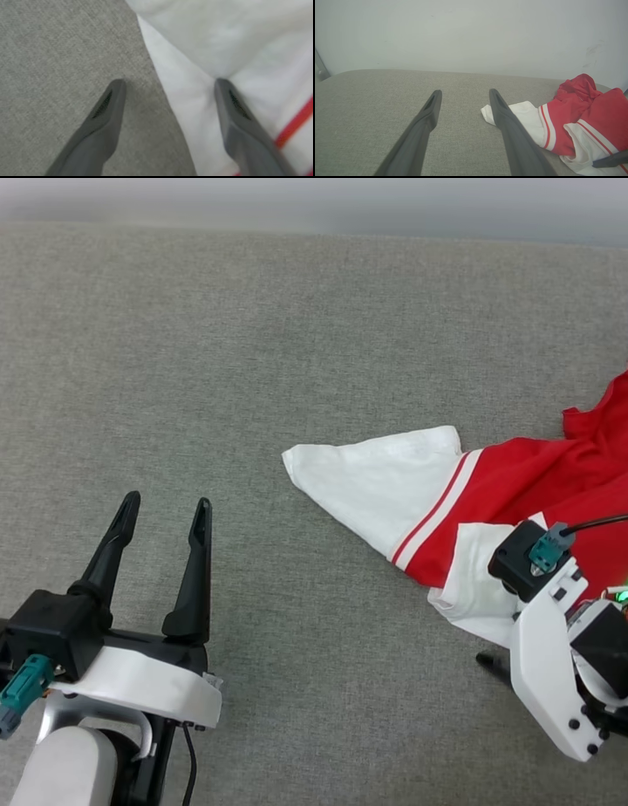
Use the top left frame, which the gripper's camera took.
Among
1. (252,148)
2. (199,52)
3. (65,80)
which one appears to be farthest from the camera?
(65,80)

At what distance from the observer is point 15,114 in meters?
0.126

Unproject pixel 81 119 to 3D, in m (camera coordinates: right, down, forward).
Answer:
(-0.036, 0.015, 0.119)

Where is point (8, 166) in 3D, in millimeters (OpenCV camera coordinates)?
(-80, 42, 134)

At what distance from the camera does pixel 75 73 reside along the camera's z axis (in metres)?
0.114

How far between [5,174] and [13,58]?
0.065 meters

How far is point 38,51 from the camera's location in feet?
0.380

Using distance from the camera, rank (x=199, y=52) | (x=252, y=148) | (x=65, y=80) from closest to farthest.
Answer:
(x=252, y=148) < (x=199, y=52) < (x=65, y=80)

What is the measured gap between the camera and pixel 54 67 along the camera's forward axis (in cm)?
11.6

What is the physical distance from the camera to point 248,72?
3.82 inches

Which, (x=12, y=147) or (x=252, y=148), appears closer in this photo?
(x=252, y=148)

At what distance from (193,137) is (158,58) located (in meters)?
0.038

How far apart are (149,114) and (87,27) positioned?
0.049 metres

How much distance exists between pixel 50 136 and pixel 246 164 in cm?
9.5

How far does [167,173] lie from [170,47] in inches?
2.33

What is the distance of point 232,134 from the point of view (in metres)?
0.083

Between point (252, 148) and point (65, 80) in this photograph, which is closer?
point (252, 148)

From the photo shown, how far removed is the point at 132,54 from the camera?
0.108 m

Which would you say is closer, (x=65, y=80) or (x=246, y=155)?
(x=246, y=155)

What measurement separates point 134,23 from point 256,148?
0.229 ft

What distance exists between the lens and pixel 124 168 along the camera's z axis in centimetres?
12.0

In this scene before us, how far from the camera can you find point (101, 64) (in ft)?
0.366

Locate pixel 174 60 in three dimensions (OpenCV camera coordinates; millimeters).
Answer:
(8, -12, 105)
